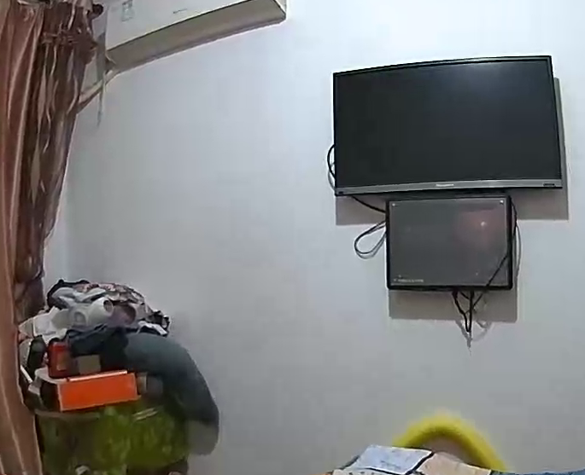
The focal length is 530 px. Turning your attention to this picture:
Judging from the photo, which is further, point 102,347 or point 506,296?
point 102,347

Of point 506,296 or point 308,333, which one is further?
point 308,333

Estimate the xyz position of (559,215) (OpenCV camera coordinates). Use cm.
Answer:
(81.7, -9.9, 149.6)

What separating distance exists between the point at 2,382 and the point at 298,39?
1683 mm

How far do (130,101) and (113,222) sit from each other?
0.55 metres

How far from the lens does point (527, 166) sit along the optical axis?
1.49 meters

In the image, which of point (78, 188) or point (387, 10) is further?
point (78, 188)

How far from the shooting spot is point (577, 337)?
1.44 meters

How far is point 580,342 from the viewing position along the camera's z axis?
4.702 ft

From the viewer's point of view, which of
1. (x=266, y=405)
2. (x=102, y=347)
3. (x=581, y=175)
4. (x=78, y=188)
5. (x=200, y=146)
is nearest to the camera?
(x=581, y=175)

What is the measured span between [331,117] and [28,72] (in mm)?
1456

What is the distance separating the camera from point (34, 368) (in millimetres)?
1781

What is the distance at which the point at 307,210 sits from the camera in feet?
6.11

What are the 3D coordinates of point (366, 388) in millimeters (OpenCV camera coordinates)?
(249, 508, 1720)

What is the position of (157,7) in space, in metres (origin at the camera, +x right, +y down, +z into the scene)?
(-0.588, -1.007, 2.069)

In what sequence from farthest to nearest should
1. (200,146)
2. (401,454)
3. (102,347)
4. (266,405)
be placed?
(200,146) → (266,405) → (102,347) → (401,454)

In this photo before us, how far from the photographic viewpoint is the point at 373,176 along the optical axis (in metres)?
1.69

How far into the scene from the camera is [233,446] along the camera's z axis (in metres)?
1.92

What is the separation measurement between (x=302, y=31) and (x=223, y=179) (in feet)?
2.13

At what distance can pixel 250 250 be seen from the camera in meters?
1.95

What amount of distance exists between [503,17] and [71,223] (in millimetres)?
2015

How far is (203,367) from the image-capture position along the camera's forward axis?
1995 mm

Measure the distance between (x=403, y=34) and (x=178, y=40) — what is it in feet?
3.15
